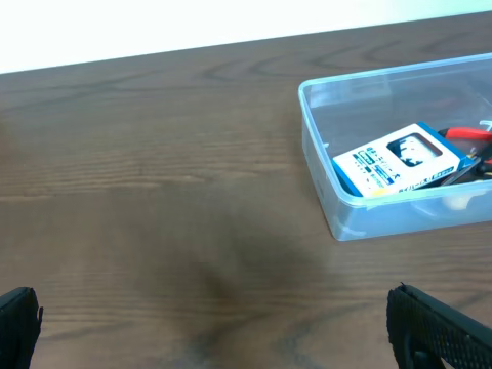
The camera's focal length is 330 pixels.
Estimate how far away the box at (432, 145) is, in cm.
39.6
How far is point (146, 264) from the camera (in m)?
0.387
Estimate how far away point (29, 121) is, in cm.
58.4
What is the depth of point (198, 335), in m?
0.332
